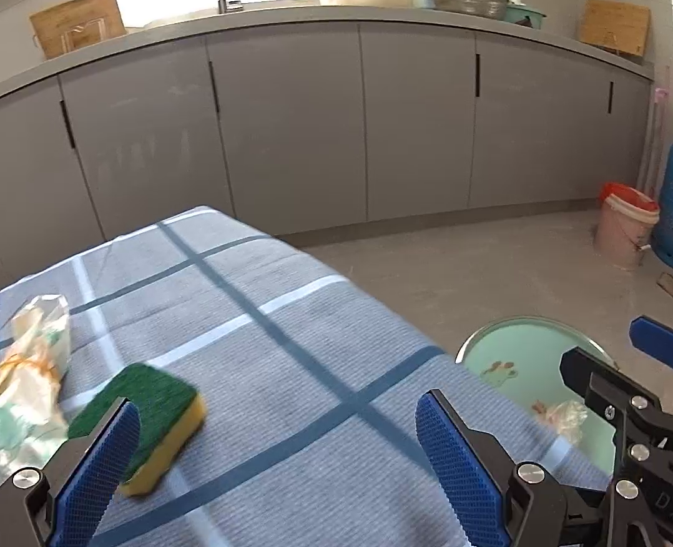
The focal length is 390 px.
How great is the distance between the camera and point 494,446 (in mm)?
84

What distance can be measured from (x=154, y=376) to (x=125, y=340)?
8.3 cm

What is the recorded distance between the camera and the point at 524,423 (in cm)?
19.0

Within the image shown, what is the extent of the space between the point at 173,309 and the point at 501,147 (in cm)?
132.7

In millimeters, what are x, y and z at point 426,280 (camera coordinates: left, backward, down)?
(-274, -1159, 18)

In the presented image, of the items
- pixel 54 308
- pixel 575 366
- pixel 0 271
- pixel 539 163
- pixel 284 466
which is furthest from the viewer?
pixel 539 163

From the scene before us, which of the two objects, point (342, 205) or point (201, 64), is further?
point (342, 205)

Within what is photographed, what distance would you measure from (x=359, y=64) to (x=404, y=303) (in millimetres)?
691

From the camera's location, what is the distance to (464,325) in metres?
0.994

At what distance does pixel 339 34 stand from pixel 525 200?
974 millimetres

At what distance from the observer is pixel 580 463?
16.2cm

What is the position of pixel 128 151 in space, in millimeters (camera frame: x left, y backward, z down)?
(570, -938, -356)

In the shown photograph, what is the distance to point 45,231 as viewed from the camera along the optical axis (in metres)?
0.963

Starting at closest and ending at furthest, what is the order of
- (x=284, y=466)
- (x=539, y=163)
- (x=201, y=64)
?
(x=284, y=466), (x=201, y=64), (x=539, y=163)

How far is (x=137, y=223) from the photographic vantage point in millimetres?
1062

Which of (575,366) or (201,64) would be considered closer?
(575,366)

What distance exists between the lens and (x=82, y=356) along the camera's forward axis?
234 millimetres

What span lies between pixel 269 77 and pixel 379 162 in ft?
1.410

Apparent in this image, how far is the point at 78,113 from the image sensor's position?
2.721ft

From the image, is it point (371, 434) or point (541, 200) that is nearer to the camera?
point (371, 434)

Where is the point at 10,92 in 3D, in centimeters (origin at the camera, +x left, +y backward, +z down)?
(88.6, -70.9, -54.3)

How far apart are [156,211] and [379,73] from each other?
782 mm

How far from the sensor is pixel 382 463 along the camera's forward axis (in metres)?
0.177
